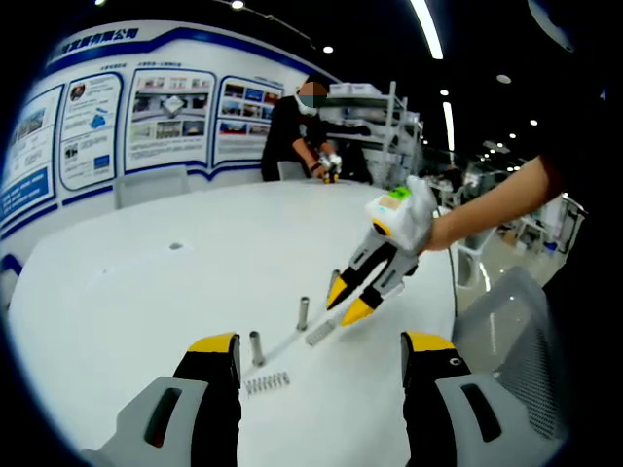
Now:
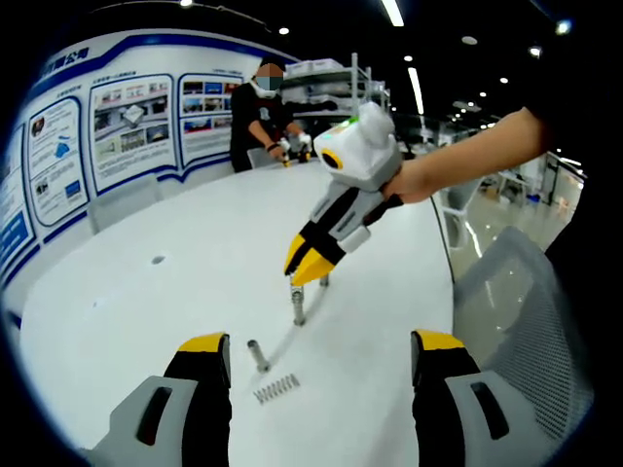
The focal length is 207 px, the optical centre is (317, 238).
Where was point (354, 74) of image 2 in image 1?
[391, 102]
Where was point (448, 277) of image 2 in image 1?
[451, 310]
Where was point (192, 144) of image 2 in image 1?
[225, 145]
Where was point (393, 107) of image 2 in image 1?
[425, 140]
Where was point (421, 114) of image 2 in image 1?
[451, 150]
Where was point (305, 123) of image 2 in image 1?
[337, 144]
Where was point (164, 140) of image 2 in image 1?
[199, 136]
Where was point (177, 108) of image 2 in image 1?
[216, 108]
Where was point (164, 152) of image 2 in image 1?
[197, 147]
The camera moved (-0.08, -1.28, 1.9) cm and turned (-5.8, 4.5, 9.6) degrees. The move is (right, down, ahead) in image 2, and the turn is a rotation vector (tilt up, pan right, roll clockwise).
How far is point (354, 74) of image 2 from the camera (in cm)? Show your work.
Match in image 1: (391, 102)
Lens distortion: too large to triangulate
Depth by eye ≈ 165.1 cm
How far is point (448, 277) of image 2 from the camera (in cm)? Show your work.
Match in image 1: (451, 310)
Lens distortion: too large to triangulate
Depth by eye ≈ 35.1 cm
